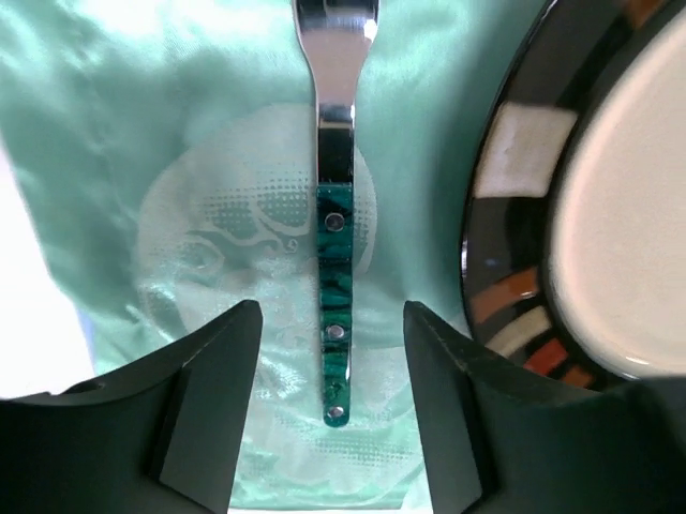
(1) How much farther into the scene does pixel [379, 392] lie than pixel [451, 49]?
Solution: 6.6 cm.
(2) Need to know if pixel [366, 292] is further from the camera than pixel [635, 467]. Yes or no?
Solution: yes
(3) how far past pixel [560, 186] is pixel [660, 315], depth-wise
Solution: By about 2.6 cm.
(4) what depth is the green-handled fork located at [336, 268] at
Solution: Roughly 14.9 cm.
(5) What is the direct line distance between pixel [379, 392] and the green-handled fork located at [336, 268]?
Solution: Roughly 6.6 cm.
